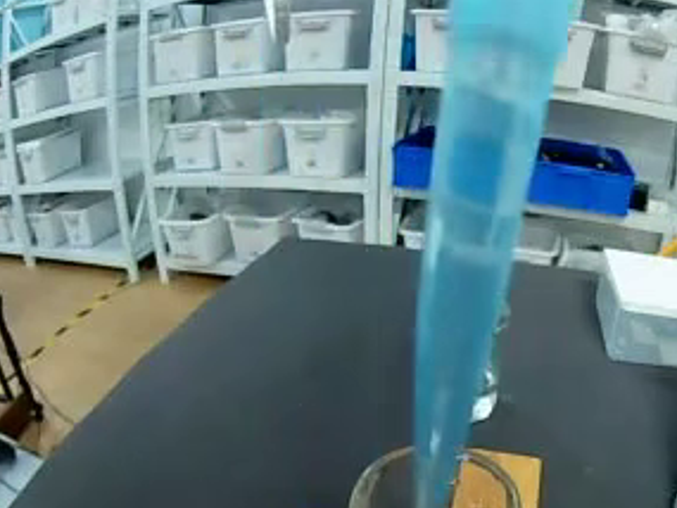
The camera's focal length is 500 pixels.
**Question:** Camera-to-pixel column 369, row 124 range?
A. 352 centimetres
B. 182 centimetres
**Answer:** B

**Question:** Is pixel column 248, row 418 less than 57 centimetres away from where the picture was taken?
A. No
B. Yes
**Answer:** B

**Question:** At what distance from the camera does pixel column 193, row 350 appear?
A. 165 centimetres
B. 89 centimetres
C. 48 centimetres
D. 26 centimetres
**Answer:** C

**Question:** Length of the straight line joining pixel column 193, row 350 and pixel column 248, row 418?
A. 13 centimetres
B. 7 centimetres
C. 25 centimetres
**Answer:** A

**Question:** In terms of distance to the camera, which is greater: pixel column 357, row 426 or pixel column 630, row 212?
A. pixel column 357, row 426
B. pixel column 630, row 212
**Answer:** B

